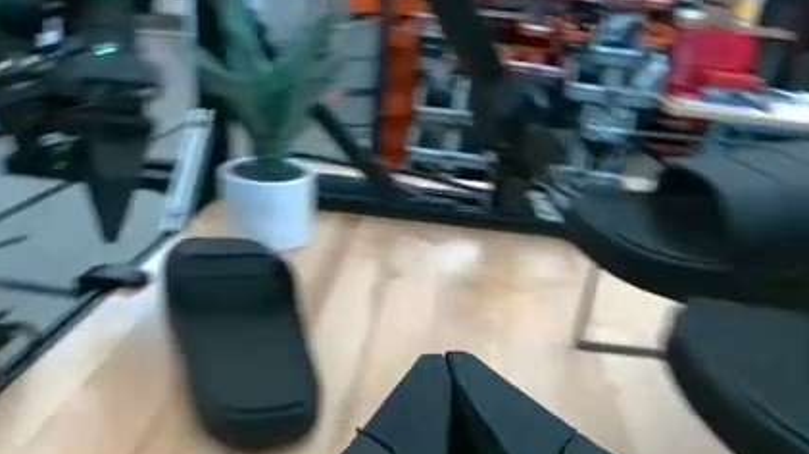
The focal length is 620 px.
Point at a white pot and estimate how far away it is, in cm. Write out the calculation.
Position in the image: (271, 208)
Opposite edges: (225, 204), (316, 204)
Size in pixels = 316 - 225 = 91 px
Physical size ≈ 9.0 cm
Distance from the camera = focal length · physical size / size in pixels = 620 · 9.0 / 91 = 61.3 cm
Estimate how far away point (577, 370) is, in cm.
48.1
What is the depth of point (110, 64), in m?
0.408
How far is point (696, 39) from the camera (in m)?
2.089
